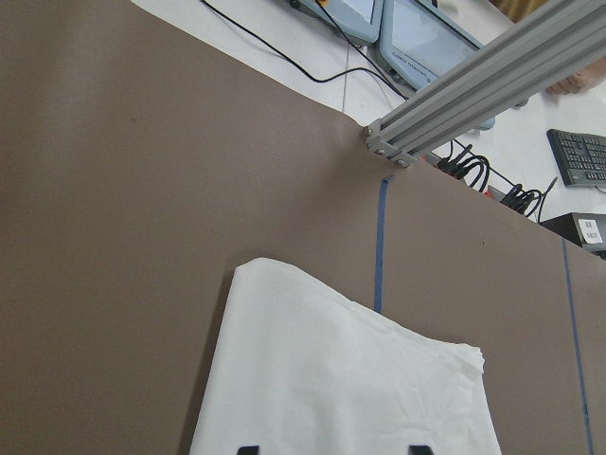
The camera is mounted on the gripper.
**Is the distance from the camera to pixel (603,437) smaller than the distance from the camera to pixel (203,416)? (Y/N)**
N.

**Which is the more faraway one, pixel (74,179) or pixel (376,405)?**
Pixel (376,405).

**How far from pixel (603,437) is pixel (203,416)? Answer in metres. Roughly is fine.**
0.61 m.

